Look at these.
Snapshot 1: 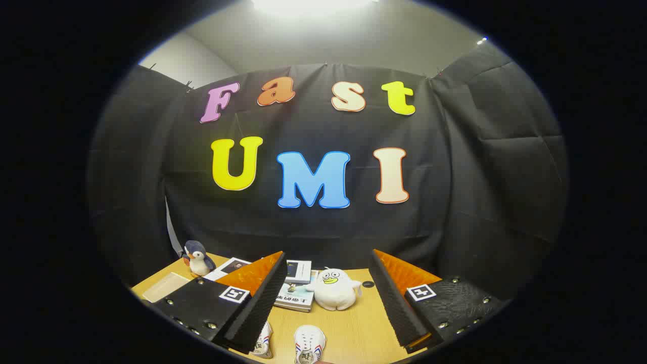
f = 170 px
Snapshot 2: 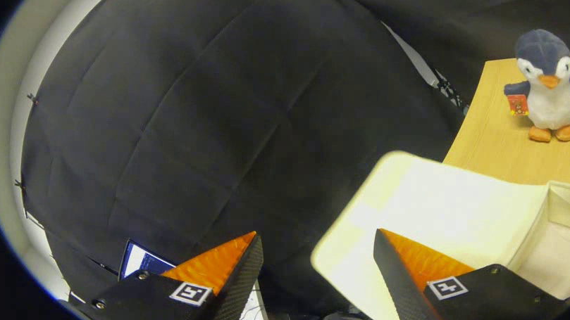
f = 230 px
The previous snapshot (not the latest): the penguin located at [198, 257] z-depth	20 in
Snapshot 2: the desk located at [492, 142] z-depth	14 in
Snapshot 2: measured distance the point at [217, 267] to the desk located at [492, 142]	23 in
